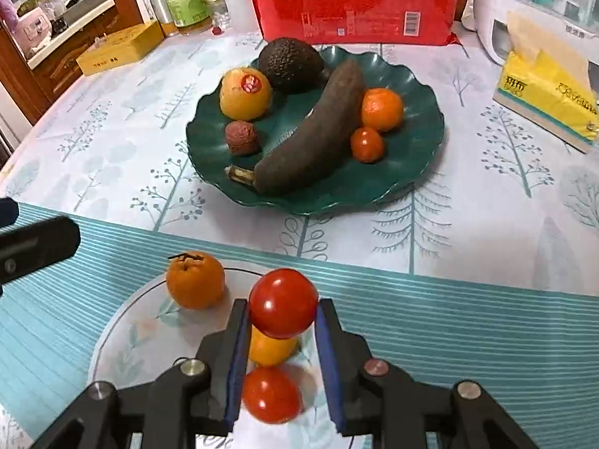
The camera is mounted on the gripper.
Suppose a lens blur is added that grows stronger with distance from the camera. Which of the avocado seen at x=291, y=63 or the glossy red tomato seen at x=282, y=298 would be more blurred? The avocado.
A list sorted from nearest to farthest from the camera puts the glossy red tomato seen at x=282, y=298 before the avocado seen at x=291, y=63. Is that order wrong or correct? Correct.
Suppose the image is a map with north at the bottom. Is the avocado seen at x=291, y=63 north of the glossy red tomato seen at x=282, y=298? No.
